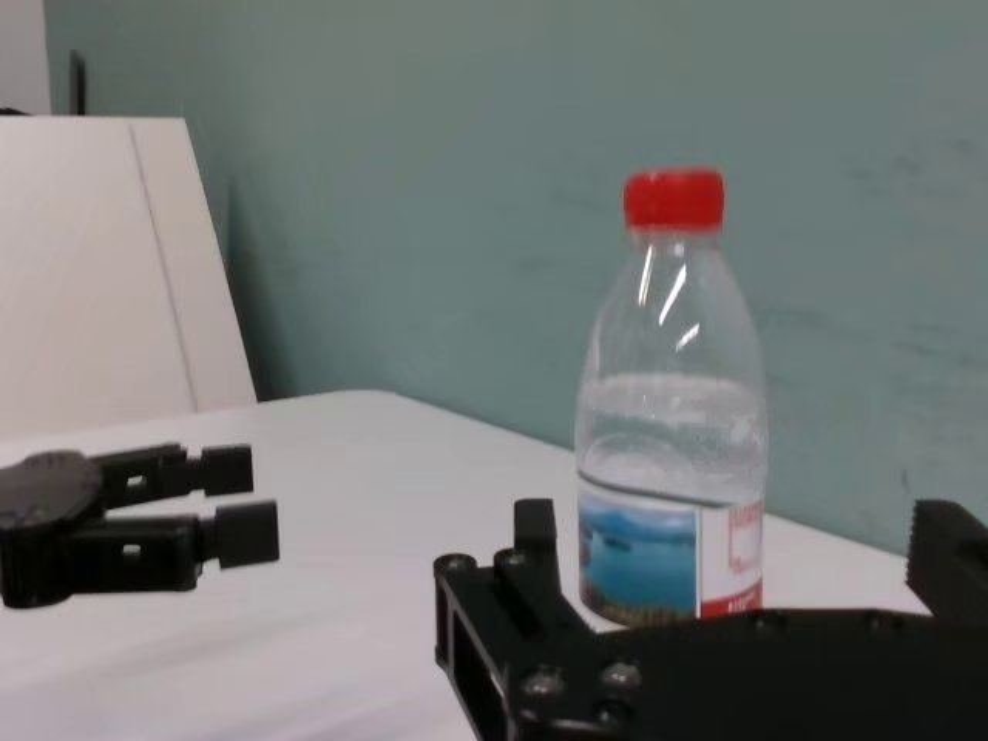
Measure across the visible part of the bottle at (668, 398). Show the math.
True span ~ 5.9 cm
Opposite edges: (579, 398), (763, 398)
Apparent span = 763 - 579 = 184 px
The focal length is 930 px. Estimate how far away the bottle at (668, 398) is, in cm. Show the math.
Distance = focal length * true span / apparent span = 930 * 5.9 / 184 = 29.8 cm
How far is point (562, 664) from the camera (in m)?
0.111
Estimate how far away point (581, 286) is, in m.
0.755
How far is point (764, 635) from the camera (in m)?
0.119
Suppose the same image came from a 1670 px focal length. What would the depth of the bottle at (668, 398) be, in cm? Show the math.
Distance = focal length * true span / apparent span = 1670 * 5.9 / 184 = 53.5 cm
